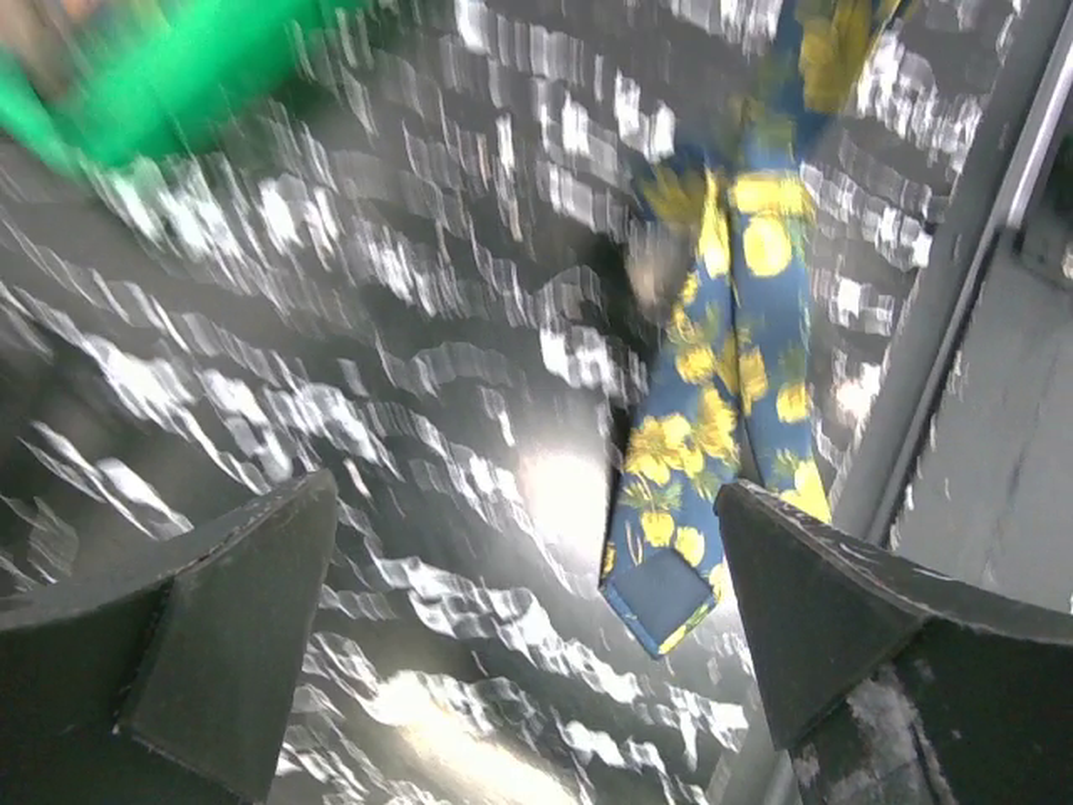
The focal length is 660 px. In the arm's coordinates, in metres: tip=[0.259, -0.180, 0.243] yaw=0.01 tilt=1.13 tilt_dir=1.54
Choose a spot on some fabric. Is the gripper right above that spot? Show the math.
Fabric: at (731, 364)
Where the gripper would land: (495, 548)
Error right in the image ≈ 0.116 m
Error up in the image ≈ 0.092 m
Image right, in the arm's axes = (cos(yaw), sin(yaw)) = (cos(0.01), sin(0.01)) = (1.000, 0.010)
Image up, in the arm's axes = (-sin(yaw), cos(yaw)) = (-0.010, 1.000)
Move = error right · image right + error up · image up = 0.116 · (1.000, 0.010) + 0.092 · (-0.010, 1.000) = (0.115, 0.093) m
Goal = tip + move = (0.259, -0.180) + (0.115, 0.093) = (0.374, -0.087) m
Distance to move = √(0.115² + 0.093²) = 0.148 m
Lined up (within 0.02 m)? 0.148 ≥ 0.02, so no
